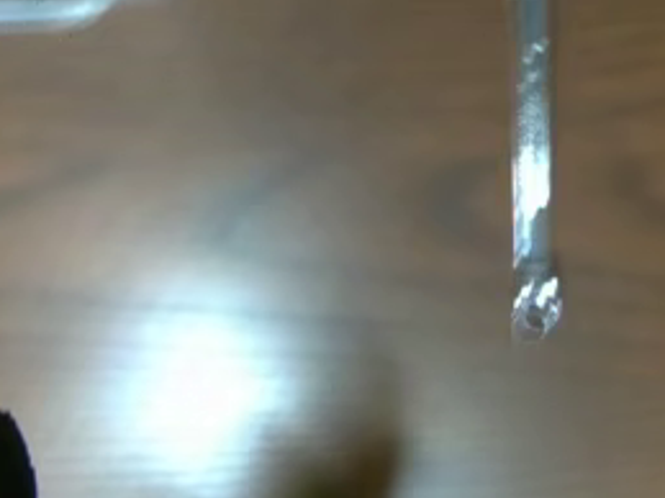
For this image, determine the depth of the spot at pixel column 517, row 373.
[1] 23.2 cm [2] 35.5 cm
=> [2] 35.5 cm
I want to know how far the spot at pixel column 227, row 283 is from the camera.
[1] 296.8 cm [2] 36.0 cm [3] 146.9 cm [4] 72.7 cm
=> [2] 36.0 cm
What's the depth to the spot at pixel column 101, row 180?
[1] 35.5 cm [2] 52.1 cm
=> [1] 35.5 cm
